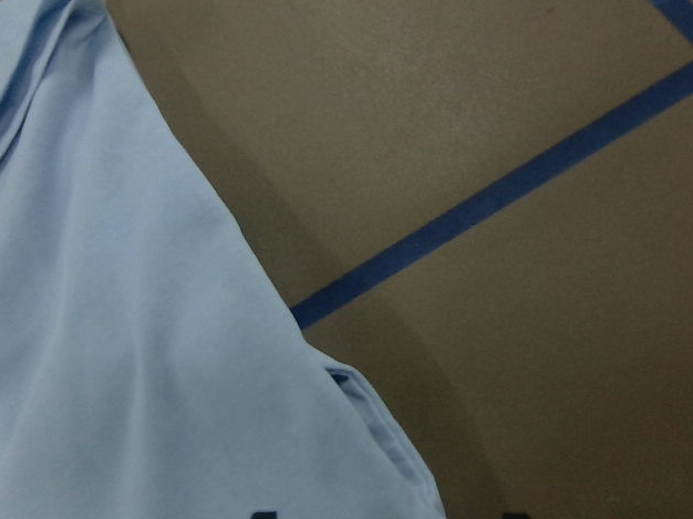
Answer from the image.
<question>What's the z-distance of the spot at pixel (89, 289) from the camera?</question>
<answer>That's 8.6 inches.</answer>
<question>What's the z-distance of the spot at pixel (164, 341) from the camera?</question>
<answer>That's 8.0 inches.</answer>
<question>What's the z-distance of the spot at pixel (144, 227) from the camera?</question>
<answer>That's 8.6 inches.</answer>
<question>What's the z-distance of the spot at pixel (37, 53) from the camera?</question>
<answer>That's 9.7 inches.</answer>
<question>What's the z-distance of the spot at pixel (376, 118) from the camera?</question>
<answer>That's 8.1 inches.</answer>
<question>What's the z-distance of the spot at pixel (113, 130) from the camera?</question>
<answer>That's 9.2 inches.</answer>
